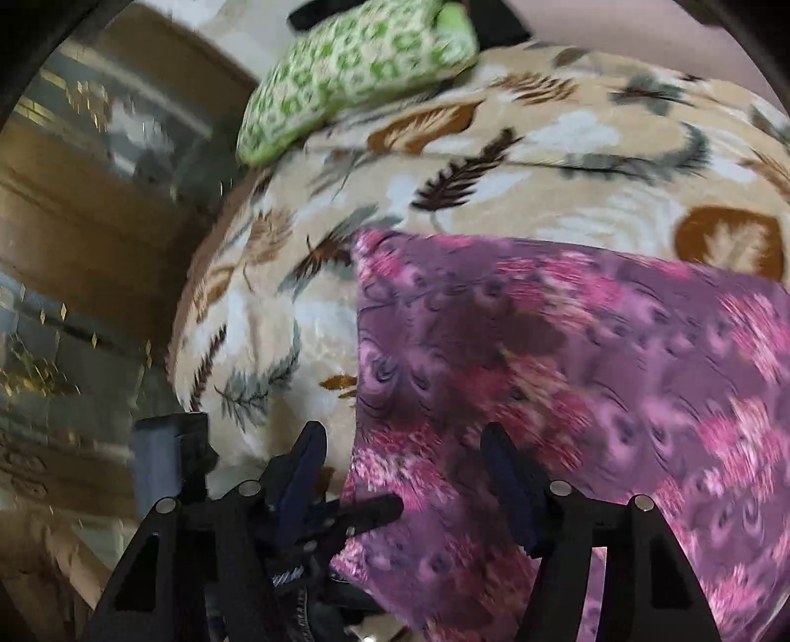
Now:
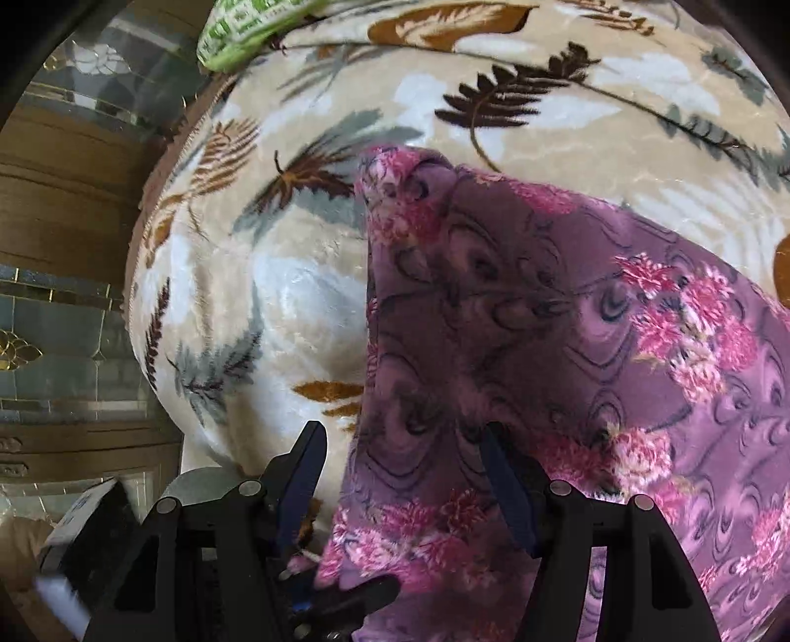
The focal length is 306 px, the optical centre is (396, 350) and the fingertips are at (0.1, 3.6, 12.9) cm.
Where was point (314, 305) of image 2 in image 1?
[335, 329]
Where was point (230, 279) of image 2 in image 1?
[275, 321]
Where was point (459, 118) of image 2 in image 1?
[426, 205]
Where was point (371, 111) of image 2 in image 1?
[371, 205]
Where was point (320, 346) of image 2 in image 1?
[338, 353]
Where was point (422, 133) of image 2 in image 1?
[402, 219]
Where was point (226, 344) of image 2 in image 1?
[271, 364]
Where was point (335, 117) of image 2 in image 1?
[348, 210]
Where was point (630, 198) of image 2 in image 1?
[533, 233]
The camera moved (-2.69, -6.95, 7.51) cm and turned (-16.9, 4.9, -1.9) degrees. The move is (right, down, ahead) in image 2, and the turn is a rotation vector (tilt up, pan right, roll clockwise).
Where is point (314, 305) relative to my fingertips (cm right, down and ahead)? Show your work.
Match in image 1: (335, 329)
Lens distortion: small
Corrected for the turn = (335, 329) rotated by (16.9, -4.9, 1.9) degrees = (304, 229)
Parallax in y = 229 - 305 = -76 px
Pixels from centre = 229 - 350 = -121 px
Depth = (focal length * move down - pixels from centre * move ahead) / parallax = (306 * (-6.95) - (-121) * 7.51) / (-76) = (-2126.7 - (-908.71)) / (-76) = -1217.99 / (-76) = 16.0 cm
Right of the camera ~ -4.5 cm
Down from the camera ~ -2.4 cm
From the fingertips = (right, down, depth) - fingertips = (-4.5, -2.4, 16.0) - (0.1, 3.6, 12.9) = (-4.6, -6.0, 3.1) cm
Between the fingers? no
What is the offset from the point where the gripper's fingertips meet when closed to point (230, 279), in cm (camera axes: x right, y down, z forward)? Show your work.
Match in image 1: (275, 321)
Lens distortion: too large to triangulate
Depth ~ 20.6 cm
Right of the camera ~ -12.8 cm
Down from the camera ~ -5.4 cm
From the fingertips = (right, down, depth) - fingertips = (-12.8, -5.4, 20.6) - (0.1, 3.6, 12.9) = (-12.9, -9.0, 7.7) cm
Between the fingers? no
